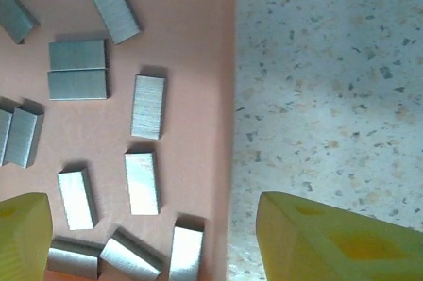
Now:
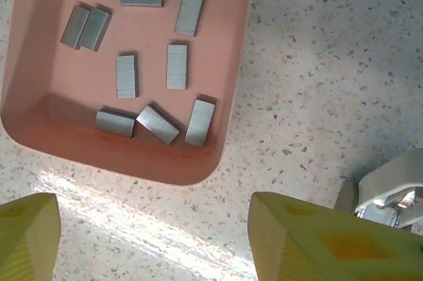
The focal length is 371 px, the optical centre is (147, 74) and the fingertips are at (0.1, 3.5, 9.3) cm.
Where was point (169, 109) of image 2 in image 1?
[142, 237]
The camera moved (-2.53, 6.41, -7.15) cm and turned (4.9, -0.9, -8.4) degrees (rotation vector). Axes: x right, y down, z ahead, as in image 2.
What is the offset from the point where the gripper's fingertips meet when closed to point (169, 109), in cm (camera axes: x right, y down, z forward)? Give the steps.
In image 1: (142, 237)
Lens distortion: small
Without the rotation = (142, 237) rotated by (-4.9, 0.9, 8.4) degrees = (121, 274)
Parallax in y = 274 - 109 = 165 px
Pixels from centre = 274 - 74 = 200 px
Depth = (focal length · move down - pixels from centre · move ahead) / parallax = (371 · 6.41 - 200 · (-7.15)) / 165 = (2378.11 - (-1430)) / 165 = 3808.11 / 165 = 23.1 cm
Right of the camera = (x - centre x) · depth / focal length = (169 - 147) · 23.1 / 371 = 1.4 cm
Down from the camera = (y - centre y) · depth / focal length = (109 - 74) · 23.1 / 371 = 2.2 cm
From the fingertips = (right, down, depth) - fingertips = (1.4, 2.2, 23.1) - (0.1, 3.5, 9.3) = (1.3, -1.3, 13.8) cm
Would closing now pinch that exact spot? no
